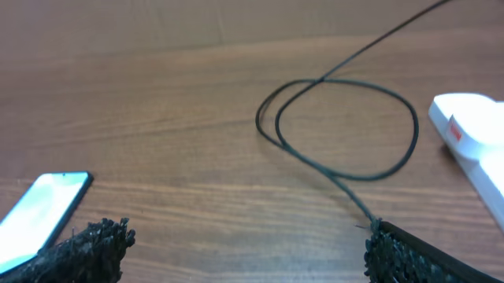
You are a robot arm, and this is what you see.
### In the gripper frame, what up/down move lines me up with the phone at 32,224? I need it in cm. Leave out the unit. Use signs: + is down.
12.6

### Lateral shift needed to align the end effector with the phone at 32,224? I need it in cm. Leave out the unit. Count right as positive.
-23.7

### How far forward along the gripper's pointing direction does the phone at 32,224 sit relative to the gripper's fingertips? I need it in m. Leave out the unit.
0.138

